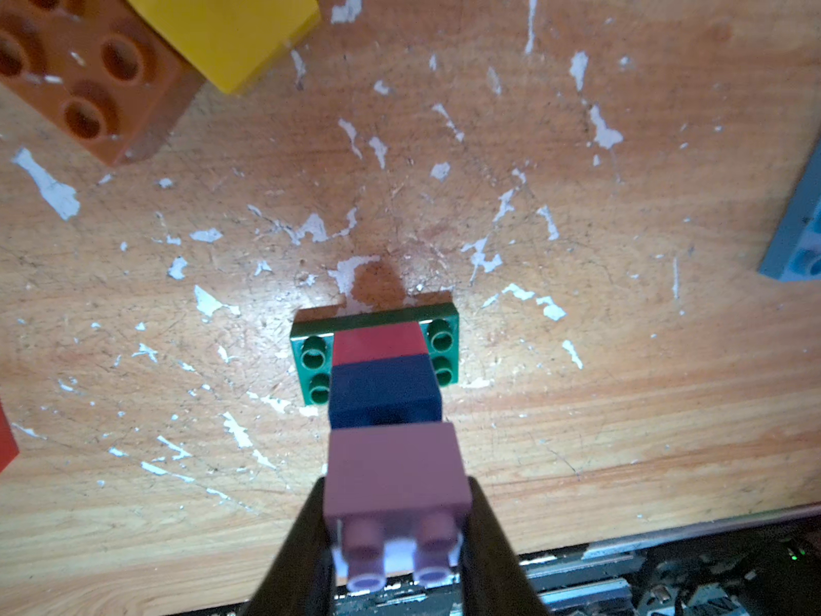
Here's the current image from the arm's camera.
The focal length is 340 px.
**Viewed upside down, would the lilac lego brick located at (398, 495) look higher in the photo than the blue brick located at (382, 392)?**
yes

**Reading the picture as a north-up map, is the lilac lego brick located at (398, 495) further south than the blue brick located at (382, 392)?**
yes

